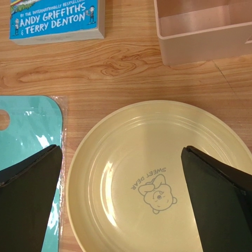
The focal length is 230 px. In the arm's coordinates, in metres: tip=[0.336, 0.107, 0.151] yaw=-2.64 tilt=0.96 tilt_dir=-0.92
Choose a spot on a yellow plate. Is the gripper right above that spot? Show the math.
Yellow plate: pixel (136, 131)
Where the gripper would land: (144, 146)
Error right in the image ~ -0.007 m
Error up in the image ~ 0.018 m
Image right, in the arm's axes = (cos(yaw), sin(yaw)) = (cos(-2.64), sin(-2.64)) = (-0.877, -0.481)
Image up, in the arm's axes = (-sin(yaw), cos(yaw)) = (0.481, -0.877)
Move = error right * image right + error up * image up = -0.007 * (-0.877, -0.481) + 0.018 * (0.481, -0.877) = (0.015, -0.012) m
New position = tip + move = (0.336, 0.107) + (0.015, -0.012) = (0.351, 0.095) m
Distance to move = sqrt(0.015**2 + (-0.012)**2) = 0.019 m
Lined up (within 0.02 m)? 0.019 < 0.02, so yes
